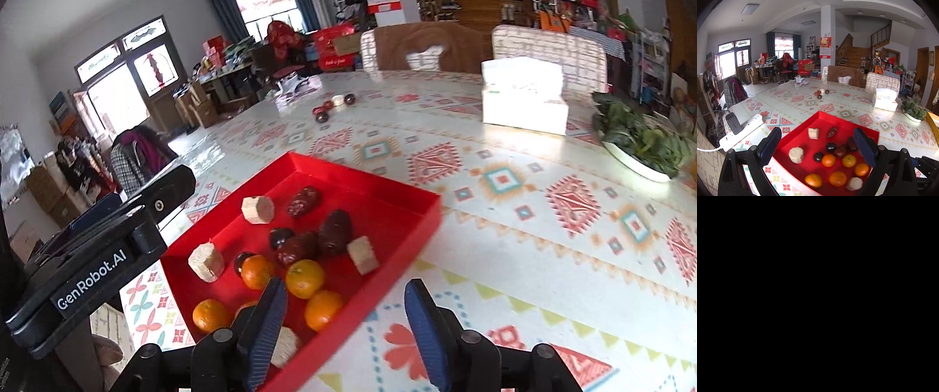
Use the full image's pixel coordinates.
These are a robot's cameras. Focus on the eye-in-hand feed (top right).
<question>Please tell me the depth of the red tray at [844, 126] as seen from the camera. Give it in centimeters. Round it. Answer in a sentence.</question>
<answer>Measured from the camera, the red tray at [844, 126] is 30 cm away.</answer>
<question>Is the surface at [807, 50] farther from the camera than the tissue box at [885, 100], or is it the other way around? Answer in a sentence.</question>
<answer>Of the surface at [807, 50] and the tissue box at [885, 100], the more remote from the camera is the surface at [807, 50].</answer>
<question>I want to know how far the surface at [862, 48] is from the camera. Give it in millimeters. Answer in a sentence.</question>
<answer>Seen from the camera, the surface at [862, 48] lies at a depth of 3568 mm.</answer>
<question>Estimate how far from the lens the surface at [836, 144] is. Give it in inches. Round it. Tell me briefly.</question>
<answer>The depth of the surface at [836, 144] is 10 in.</answer>
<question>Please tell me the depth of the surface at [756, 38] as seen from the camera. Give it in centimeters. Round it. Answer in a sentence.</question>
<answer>The camera is separated from the surface at [756, 38] by 342 cm.</answer>
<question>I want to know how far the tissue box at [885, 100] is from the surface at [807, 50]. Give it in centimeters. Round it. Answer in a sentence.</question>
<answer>A string stretched from the tissue box at [885, 100] to the surface at [807, 50] would measure 715 cm.</answer>
